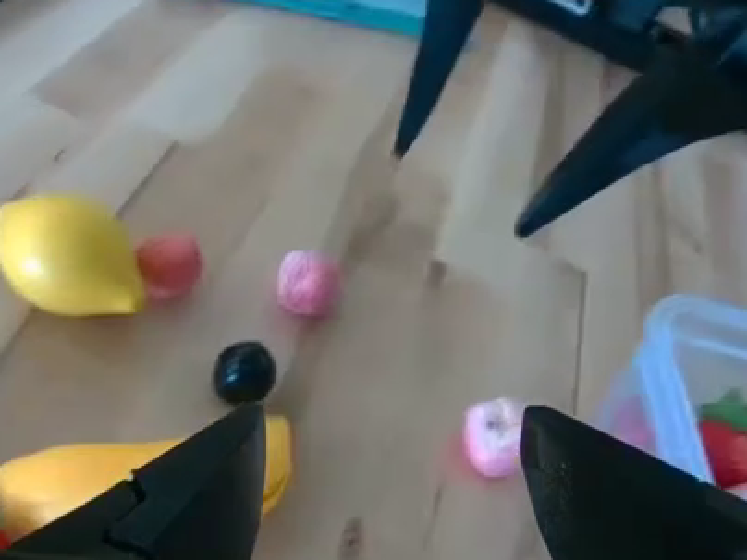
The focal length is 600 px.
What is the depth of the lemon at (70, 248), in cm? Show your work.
Actual span: about 4.3 cm
Edge pixels: (70, 196), (70, 315)
Span in the image = 315 - 196 = 119 px
Depth = focal length * actual span / span in the image = 600 * 4.3 / 119 = 21.7 cm
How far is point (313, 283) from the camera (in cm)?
25.2
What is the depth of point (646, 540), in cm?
7.0
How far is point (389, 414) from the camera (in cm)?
25.1
